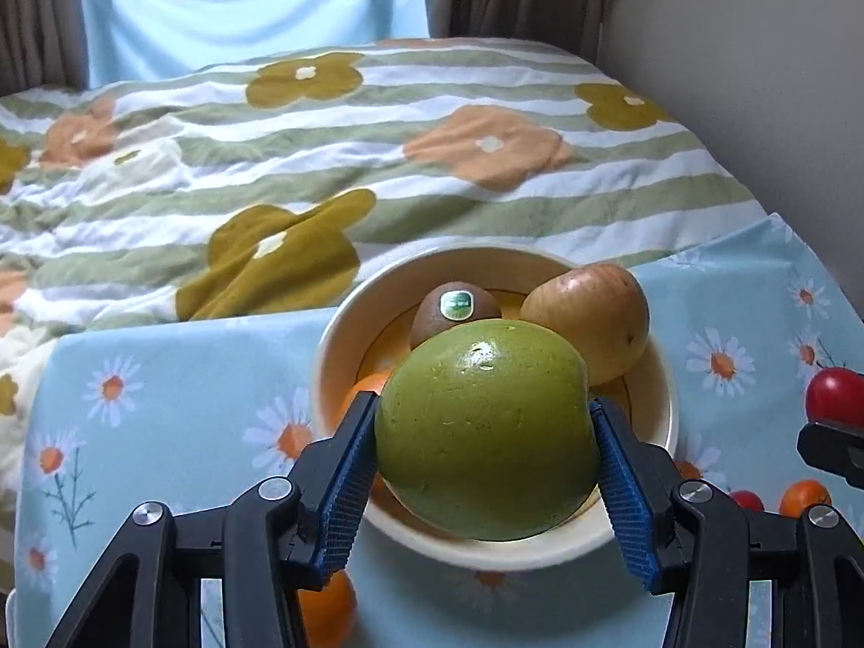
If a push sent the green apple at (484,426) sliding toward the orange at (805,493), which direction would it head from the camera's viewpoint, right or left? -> Right
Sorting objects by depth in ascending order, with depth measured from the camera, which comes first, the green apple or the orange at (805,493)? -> The green apple
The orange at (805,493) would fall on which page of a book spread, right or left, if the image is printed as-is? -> Right
